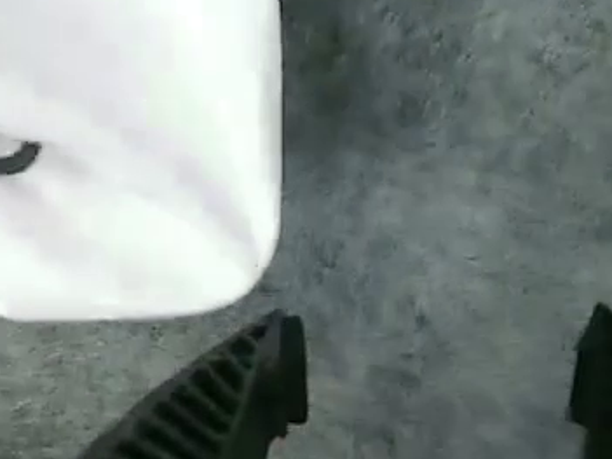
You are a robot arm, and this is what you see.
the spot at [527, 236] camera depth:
20.1 centimeters
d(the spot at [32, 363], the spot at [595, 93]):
15.5 centimeters
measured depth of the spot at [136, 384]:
21.1 centimeters
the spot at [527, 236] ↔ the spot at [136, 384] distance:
10.9 centimeters
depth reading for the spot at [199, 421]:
10.6 centimeters
